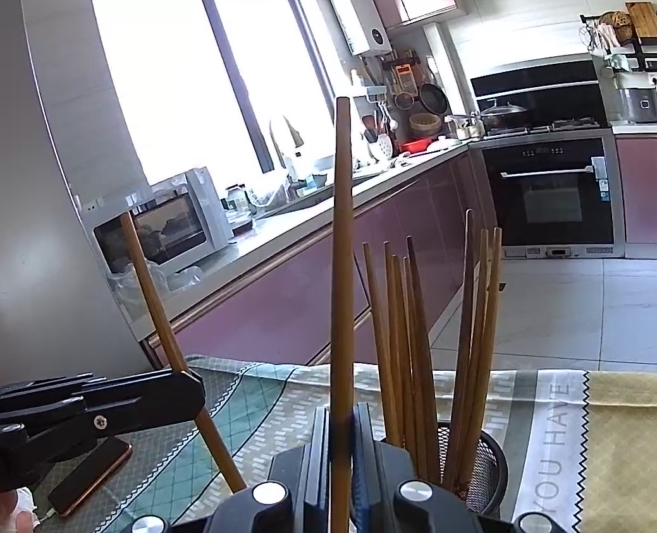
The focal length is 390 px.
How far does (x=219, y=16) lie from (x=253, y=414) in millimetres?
2048

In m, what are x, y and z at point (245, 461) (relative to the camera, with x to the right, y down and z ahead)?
(-0.089, 0.203, 0.366)

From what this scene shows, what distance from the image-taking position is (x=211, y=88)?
1.689m

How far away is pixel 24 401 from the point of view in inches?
5.07

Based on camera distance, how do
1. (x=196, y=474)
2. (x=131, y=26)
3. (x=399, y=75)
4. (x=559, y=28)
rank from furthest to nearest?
(x=399, y=75), (x=559, y=28), (x=131, y=26), (x=196, y=474)

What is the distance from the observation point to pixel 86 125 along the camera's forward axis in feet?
3.695

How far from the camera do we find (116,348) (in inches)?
23.53

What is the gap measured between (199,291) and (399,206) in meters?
0.955

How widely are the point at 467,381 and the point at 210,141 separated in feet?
5.690

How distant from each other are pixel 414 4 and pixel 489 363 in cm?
278.1

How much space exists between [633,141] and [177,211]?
2172mm

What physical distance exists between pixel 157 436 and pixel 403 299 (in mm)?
415

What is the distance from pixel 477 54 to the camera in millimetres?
2344

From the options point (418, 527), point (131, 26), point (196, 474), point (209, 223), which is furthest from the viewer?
point (131, 26)

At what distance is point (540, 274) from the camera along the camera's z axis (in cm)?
202.1

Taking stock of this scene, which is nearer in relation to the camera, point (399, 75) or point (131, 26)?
point (131, 26)

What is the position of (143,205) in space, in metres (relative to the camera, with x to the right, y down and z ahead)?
(-0.471, -0.169, 0.915)

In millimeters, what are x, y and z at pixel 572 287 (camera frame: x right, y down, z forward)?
(1290, 70, 1772)

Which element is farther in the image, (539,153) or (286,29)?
(286,29)

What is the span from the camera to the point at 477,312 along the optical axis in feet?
0.656

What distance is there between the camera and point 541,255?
2.173m

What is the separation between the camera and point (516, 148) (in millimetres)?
2012

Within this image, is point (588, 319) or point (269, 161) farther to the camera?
point (269, 161)
